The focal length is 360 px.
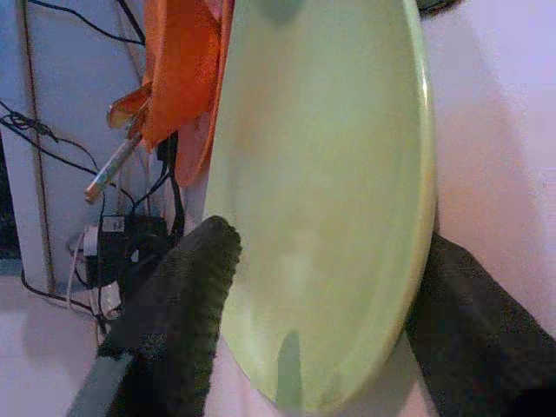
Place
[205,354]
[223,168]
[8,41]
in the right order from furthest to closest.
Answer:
[8,41] > [223,168] > [205,354]

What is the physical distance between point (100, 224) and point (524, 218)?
2.030 feet

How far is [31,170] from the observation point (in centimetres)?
53.5

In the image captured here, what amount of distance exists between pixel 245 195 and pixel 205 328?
0.17 meters

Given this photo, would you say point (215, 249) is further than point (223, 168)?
No

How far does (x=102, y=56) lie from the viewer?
46.8 centimetres

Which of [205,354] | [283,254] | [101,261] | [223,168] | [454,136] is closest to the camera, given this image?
[205,354]

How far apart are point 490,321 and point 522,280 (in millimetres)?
21

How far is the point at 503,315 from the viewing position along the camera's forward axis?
63 millimetres

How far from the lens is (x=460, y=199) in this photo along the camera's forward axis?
8.9 cm

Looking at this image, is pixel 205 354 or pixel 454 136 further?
pixel 454 136

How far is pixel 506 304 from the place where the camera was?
0.213 ft

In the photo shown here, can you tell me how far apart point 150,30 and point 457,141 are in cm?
38.8

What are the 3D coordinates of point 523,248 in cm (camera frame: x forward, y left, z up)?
(7.6, -5.3, -0.8)

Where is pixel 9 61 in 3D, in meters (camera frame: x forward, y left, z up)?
(0.439, 0.342, 0.189)

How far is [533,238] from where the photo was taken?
0.07m

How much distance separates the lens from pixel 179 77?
0.943 feet

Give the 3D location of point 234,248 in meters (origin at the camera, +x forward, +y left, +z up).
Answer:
(0.101, 0.013, -0.011)

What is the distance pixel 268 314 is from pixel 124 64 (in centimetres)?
44.7

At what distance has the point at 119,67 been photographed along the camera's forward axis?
0.48 meters

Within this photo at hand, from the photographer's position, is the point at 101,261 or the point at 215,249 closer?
the point at 215,249

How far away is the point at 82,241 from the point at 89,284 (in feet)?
0.28

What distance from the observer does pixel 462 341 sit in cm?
6.6
